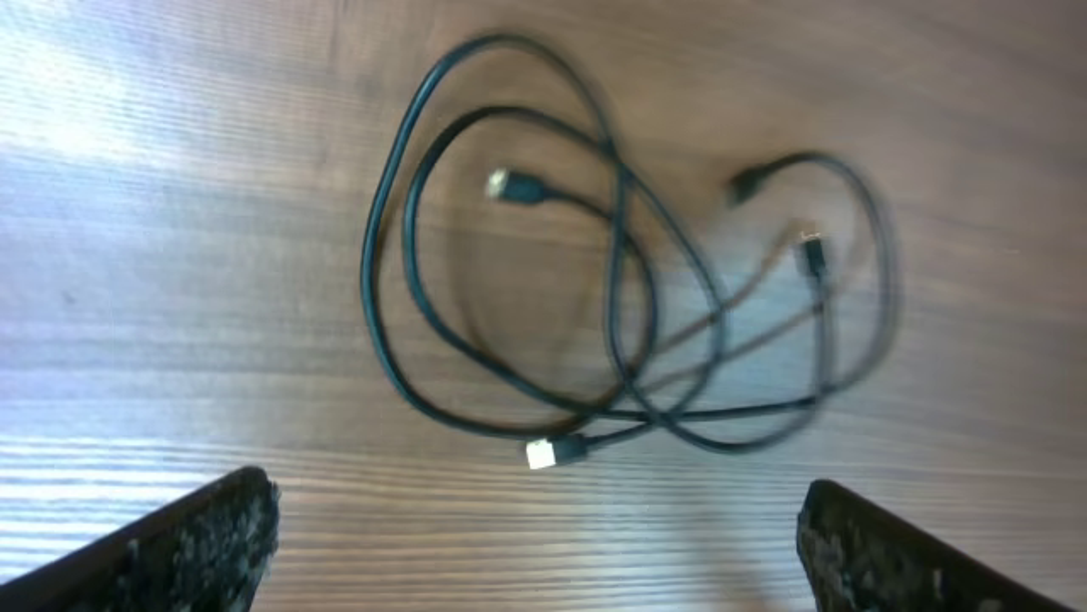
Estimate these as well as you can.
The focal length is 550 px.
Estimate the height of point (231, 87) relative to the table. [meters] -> 0.000m
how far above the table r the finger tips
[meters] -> 0.188m
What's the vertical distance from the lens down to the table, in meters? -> 0.271m
